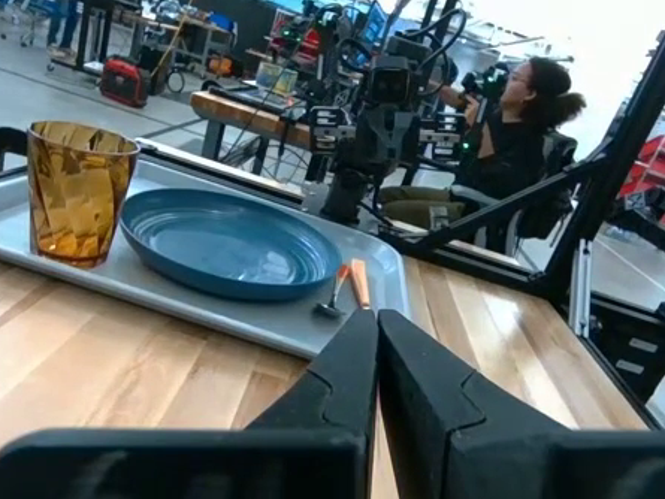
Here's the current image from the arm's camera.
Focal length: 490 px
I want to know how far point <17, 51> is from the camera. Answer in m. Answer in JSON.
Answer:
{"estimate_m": 5.097}
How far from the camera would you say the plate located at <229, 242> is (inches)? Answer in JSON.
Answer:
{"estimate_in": 23.2}
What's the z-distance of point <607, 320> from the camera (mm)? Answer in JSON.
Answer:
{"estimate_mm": 777}
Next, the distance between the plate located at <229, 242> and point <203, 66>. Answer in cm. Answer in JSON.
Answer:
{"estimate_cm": 510.8}
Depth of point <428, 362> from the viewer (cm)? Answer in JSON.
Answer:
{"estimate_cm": 7.8}
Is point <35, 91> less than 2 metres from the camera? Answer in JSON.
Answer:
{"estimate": false}
